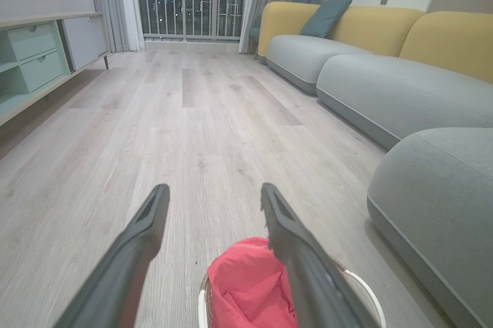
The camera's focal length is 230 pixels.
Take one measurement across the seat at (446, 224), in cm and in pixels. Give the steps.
Real size ≈ 44.4 cm
Opposite edges: (446, 127), (446, 313)
Size in the image = 313 - 127 = 186 px
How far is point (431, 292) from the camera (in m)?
0.530
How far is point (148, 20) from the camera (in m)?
3.666
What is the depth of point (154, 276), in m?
0.591
